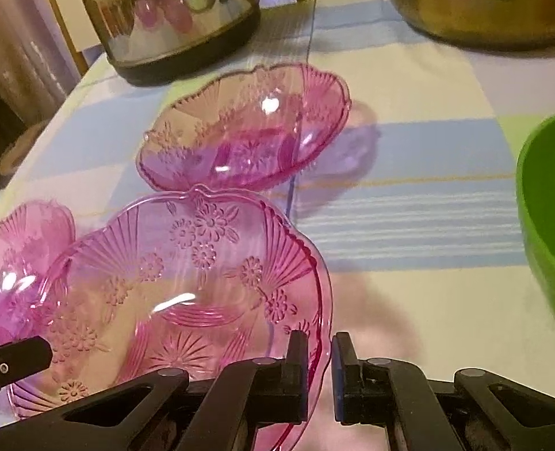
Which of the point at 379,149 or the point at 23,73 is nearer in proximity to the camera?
the point at 379,149

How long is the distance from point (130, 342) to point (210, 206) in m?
0.08

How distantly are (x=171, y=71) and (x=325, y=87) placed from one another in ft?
0.80

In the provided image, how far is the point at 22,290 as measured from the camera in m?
0.34

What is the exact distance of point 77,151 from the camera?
1.557ft

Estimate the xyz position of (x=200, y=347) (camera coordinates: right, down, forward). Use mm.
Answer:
(-39, 60, 207)

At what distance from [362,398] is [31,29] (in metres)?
2.01

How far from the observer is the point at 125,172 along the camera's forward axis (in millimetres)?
410

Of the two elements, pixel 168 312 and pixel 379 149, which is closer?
pixel 168 312

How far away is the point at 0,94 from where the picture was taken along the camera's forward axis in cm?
184.5

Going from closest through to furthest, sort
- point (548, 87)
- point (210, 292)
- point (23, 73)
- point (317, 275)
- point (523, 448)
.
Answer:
point (523, 448) → point (317, 275) → point (210, 292) → point (548, 87) → point (23, 73)

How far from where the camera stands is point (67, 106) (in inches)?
22.99

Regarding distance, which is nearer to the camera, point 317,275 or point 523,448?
point 523,448

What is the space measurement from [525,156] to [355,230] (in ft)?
0.41

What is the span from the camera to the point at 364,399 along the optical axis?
0.290 ft

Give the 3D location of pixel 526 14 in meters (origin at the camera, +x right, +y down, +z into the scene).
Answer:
(0.229, -0.203, 0.320)

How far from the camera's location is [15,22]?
1.49m

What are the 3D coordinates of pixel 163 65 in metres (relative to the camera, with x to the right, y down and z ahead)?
(-0.145, -0.198, 0.497)

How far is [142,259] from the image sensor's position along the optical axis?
0.22m

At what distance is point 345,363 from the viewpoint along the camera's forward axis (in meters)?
0.10

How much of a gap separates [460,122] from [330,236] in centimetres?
15.0

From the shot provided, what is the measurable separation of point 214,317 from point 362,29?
0.41 metres

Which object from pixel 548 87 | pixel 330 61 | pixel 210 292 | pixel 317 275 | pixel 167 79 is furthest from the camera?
pixel 167 79
